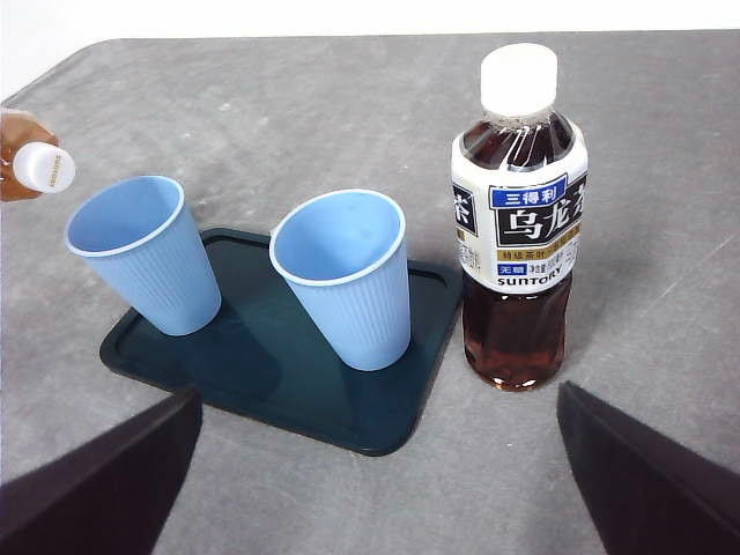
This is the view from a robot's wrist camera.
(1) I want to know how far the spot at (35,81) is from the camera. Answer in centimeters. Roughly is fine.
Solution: 85 centimeters.
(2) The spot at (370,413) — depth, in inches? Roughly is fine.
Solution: 13 inches.
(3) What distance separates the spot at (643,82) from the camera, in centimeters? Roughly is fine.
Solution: 53 centimeters.
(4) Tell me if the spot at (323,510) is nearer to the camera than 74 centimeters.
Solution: Yes.
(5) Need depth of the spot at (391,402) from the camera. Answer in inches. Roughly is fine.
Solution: 13 inches.
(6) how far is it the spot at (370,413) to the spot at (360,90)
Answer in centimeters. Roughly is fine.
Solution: 43 centimeters.
